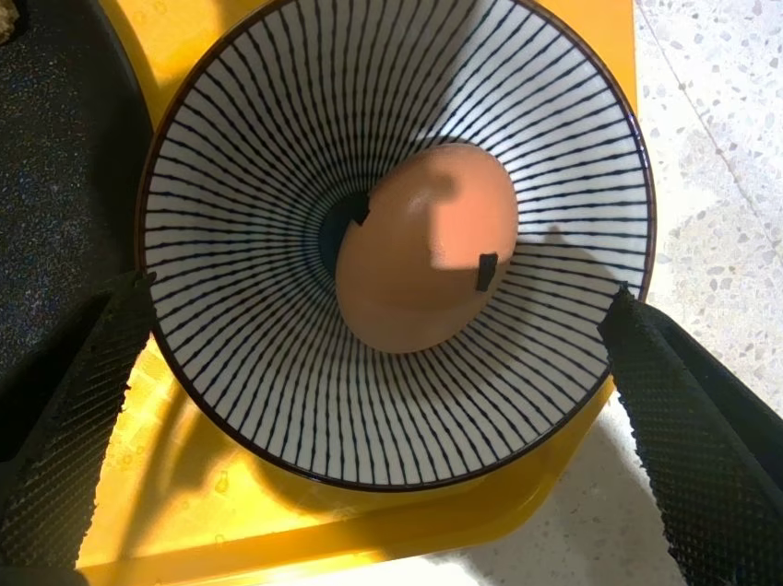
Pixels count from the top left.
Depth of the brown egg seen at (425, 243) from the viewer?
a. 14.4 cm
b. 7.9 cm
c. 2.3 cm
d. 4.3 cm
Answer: a
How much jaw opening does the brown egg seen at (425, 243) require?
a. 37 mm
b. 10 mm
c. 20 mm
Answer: a
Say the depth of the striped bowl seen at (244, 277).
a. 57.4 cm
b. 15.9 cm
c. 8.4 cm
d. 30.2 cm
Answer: b
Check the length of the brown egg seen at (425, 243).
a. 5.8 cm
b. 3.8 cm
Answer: a
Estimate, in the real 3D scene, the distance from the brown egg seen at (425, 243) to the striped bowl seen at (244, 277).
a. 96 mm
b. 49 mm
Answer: b
